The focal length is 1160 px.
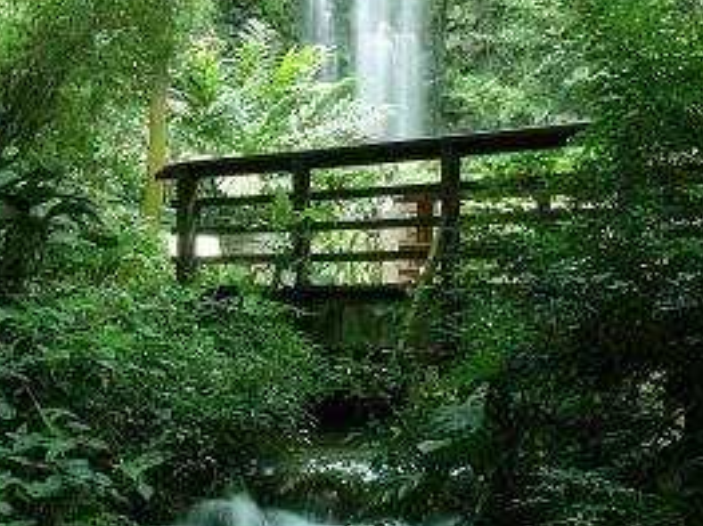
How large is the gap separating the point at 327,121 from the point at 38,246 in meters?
10.7

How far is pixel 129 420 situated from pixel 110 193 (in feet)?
27.4

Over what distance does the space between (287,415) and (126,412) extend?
97 cm

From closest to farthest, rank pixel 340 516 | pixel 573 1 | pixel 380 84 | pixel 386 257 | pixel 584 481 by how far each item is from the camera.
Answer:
pixel 584 481 → pixel 573 1 → pixel 340 516 → pixel 386 257 → pixel 380 84

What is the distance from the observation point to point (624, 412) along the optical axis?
4214mm

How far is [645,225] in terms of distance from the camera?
4.15m

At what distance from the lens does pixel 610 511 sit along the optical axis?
372cm

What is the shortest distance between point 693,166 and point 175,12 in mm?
6679

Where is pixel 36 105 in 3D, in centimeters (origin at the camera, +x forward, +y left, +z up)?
(893, 243, 122)

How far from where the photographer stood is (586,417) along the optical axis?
4.28 meters

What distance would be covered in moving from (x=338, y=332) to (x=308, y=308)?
31 centimetres

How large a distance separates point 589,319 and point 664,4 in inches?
46.9

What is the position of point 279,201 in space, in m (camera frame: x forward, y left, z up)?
(8.74, 0.54, 0.46)

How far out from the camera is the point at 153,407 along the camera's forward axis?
19.9 feet

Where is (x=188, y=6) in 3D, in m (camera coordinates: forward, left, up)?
(10.40, 1.45, 2.28)

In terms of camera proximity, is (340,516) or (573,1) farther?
(340,516)

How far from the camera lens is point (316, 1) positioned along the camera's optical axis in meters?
22.4

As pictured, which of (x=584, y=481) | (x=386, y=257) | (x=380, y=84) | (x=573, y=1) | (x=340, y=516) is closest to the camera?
(x=584, y=481)

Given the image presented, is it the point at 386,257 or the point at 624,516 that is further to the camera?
the point at 386,257

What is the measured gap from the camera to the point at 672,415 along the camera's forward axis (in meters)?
4.17

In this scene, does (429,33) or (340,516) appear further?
(429,33)

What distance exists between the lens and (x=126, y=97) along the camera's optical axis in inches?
411

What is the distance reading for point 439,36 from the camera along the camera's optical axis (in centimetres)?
2258
